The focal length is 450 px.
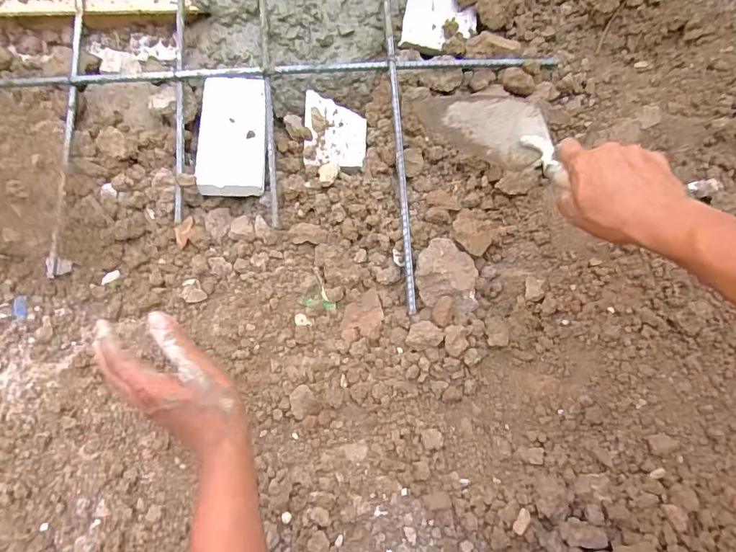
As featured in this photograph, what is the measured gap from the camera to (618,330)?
0.558m

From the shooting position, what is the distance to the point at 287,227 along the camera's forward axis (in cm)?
70.8

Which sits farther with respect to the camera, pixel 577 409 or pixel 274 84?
pixel 274 84

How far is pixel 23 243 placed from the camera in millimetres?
663

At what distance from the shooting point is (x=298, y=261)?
2.263ft

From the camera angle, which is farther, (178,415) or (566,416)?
(566,416)

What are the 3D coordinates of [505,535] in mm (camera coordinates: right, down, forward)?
(147, 277, 485)

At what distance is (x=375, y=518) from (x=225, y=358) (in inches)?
11.12

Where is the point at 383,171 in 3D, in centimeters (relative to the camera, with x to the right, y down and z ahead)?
(2.4, -16.2, 70.2)

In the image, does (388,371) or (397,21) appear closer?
(388,371)

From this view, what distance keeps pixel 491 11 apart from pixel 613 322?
51.7 cm

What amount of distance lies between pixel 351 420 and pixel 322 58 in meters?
0.555

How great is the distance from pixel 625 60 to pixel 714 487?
0.620m

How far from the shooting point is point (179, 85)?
0.686 m

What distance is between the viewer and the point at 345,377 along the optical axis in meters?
0.599

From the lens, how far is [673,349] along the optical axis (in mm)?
534

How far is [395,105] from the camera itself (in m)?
0.673

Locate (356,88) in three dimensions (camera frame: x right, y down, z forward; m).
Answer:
(-0.020, -0.309, 0.746)

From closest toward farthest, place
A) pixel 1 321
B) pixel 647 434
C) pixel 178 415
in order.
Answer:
pixel 178 415, pixel 647 434, pixel 1 321

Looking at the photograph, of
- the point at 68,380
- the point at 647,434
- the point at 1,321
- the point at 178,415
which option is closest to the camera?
the point at 178,415

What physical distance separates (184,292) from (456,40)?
1.894 ft

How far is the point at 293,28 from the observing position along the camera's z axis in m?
0.720

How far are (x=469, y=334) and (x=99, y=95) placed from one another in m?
0.679
